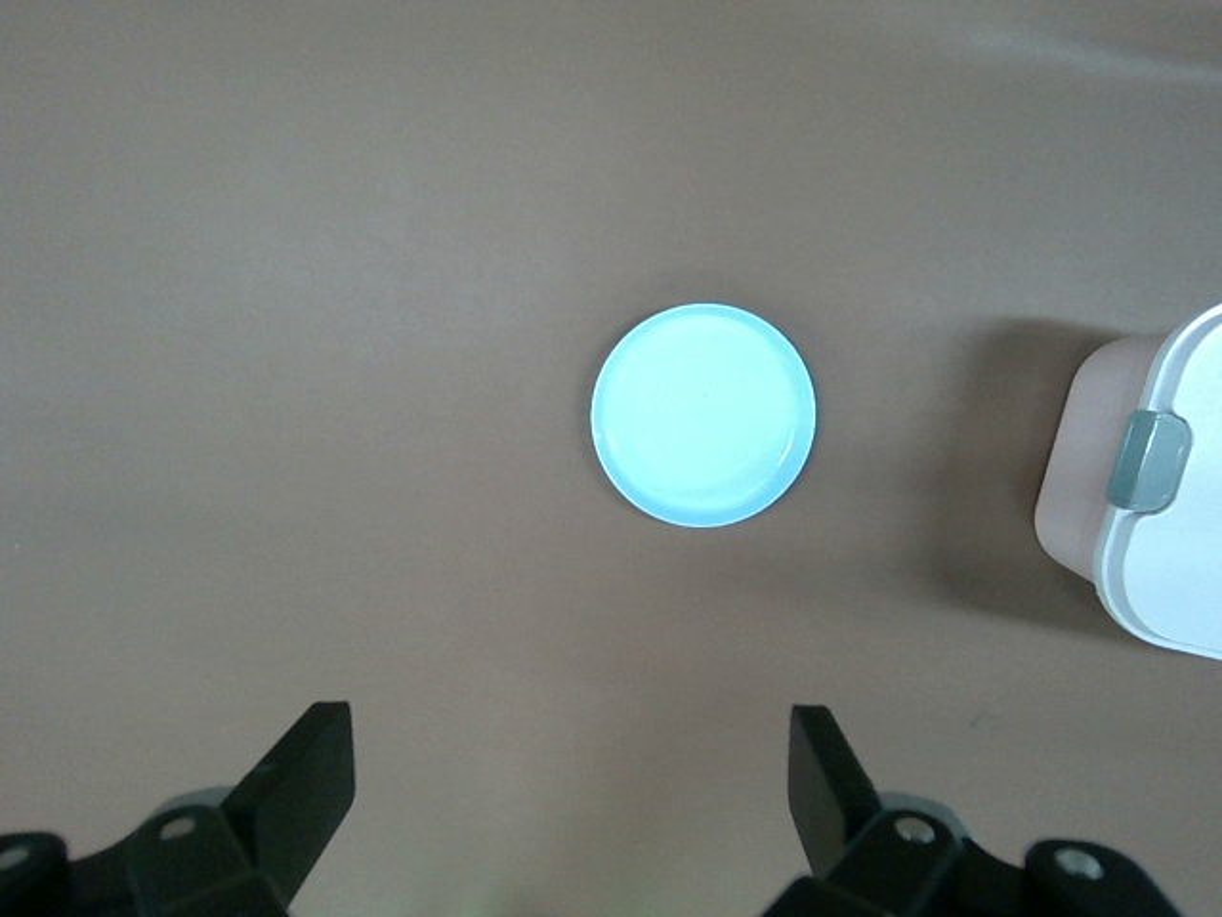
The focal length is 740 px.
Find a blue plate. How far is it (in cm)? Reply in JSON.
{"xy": [701, 411], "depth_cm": 62.3}
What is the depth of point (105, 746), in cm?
68.5
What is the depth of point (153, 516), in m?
0.65
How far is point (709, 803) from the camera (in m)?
0.68
